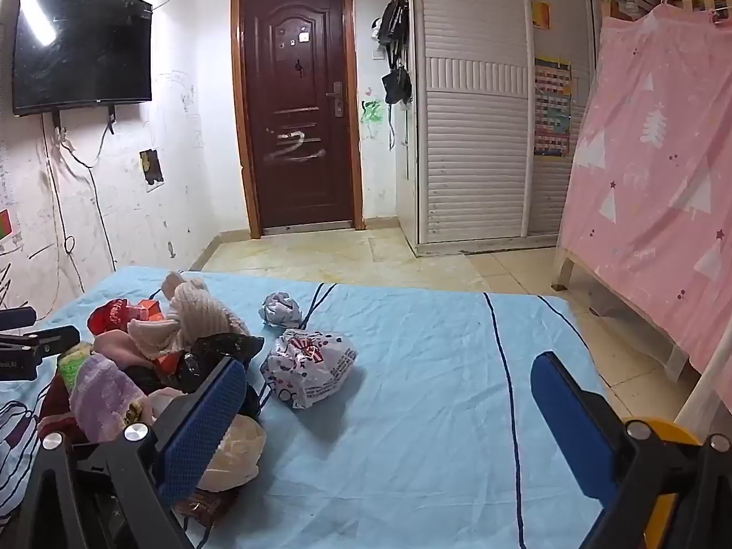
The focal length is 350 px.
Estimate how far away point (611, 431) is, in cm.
6.1
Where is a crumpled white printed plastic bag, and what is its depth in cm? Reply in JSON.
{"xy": [308, 366], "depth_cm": 20.1}
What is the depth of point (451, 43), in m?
1.65
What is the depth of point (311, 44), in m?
2.08
